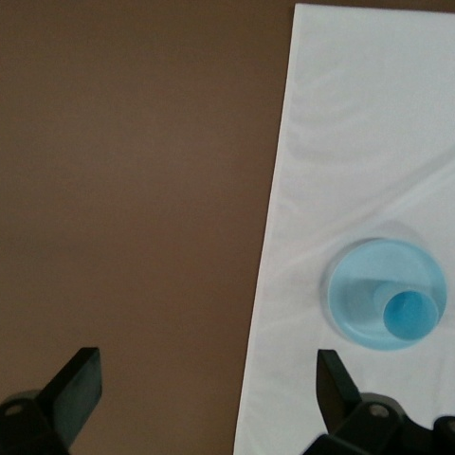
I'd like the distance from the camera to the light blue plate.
around 0.600 m
